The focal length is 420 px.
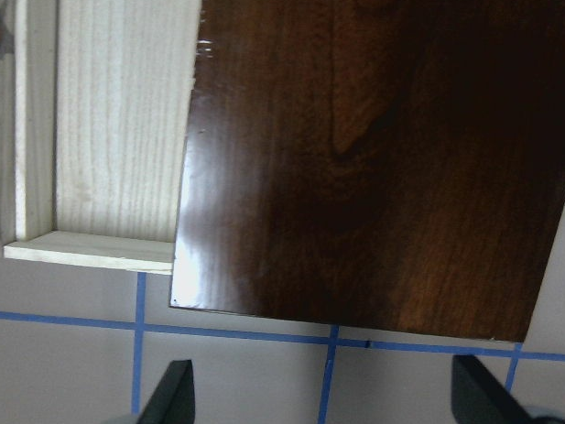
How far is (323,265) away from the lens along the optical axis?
0.290 metres

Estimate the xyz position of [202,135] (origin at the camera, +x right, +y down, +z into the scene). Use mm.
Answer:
(-50, -48, 269)

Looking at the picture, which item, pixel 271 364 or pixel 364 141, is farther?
pixel 271 364

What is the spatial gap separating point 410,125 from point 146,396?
1.542 ft

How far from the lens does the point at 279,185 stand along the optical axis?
277 millimetres

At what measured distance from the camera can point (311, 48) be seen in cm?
26.0

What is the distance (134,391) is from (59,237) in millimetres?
277

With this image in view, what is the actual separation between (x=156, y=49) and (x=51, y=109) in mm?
99

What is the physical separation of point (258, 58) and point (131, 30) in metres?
0.141

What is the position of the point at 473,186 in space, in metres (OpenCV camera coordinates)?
(0.127, -0.017, 0.281)

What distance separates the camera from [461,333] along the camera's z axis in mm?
304

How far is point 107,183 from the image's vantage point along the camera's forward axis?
0.364m

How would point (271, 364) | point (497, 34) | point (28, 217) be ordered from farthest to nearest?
point (271, 364) → point (28, 217) → point (497, 34)

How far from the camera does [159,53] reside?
342 mm

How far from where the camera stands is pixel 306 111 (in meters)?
0.268

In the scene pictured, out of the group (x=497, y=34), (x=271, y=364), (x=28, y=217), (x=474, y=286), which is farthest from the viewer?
(x=271, y=364)

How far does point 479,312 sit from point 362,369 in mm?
277

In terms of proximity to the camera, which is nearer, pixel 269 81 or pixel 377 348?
pixel 269 81

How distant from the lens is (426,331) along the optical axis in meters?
0.303

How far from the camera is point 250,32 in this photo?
0.843 ft

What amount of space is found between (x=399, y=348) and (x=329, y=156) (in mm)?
359

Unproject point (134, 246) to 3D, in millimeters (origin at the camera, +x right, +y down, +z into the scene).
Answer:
(-123, 29, 354)

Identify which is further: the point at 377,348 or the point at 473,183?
the point at 377,348
